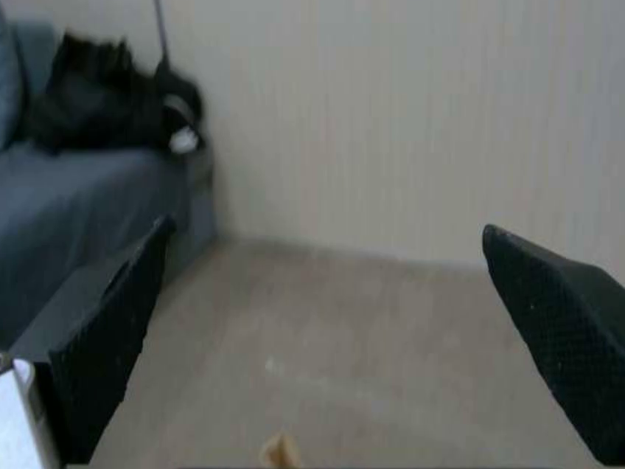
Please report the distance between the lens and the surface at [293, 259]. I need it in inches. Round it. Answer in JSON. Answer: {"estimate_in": 41}
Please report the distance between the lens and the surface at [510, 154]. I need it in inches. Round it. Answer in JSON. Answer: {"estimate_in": 33}
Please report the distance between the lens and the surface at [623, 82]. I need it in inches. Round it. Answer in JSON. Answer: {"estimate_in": 29}
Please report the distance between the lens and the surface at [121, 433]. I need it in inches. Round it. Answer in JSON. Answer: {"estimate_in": 25}
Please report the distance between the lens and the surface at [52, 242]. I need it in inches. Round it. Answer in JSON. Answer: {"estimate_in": 25}
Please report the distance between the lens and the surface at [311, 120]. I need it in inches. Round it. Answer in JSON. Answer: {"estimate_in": 38}
